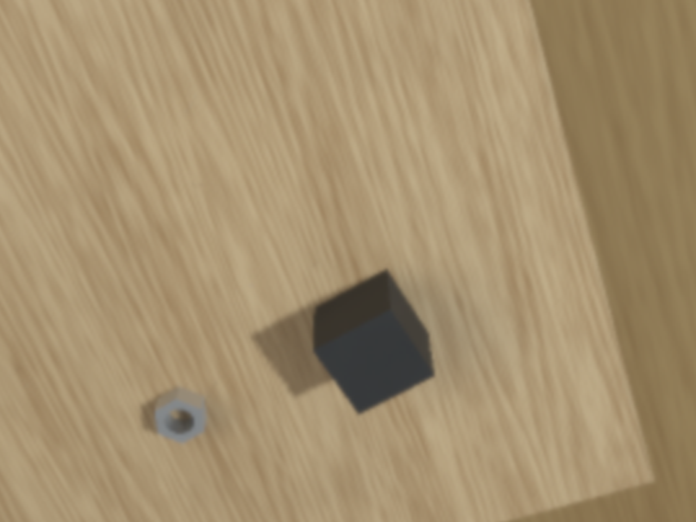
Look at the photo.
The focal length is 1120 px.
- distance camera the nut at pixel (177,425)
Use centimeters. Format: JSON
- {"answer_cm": 39.7}
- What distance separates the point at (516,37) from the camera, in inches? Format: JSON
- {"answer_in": 13.4}
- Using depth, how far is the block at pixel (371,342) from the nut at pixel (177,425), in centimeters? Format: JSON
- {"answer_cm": 8.6}
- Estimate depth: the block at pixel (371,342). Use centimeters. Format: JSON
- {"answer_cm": 35.4}
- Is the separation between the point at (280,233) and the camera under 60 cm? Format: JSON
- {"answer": true}
